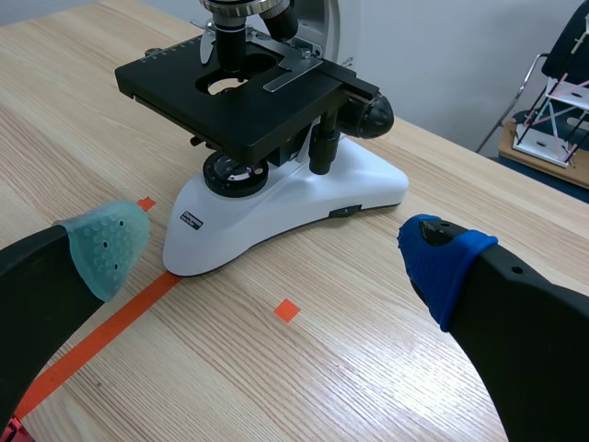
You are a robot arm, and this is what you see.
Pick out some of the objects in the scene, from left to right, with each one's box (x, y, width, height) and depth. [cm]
- orange tape strip: [15, 197, 166, 222]; 30.1 cm
- white and black microscope: [116, 0, 293, 276]; 27.1 cm
- orange tape square: [137, 197, 19, 15]; 42.6 cm
- orange tape square: [274, 299, 26, 23]; 35.6 cm
- black chair: [476, 0, 113, 153]; 99.1 cm

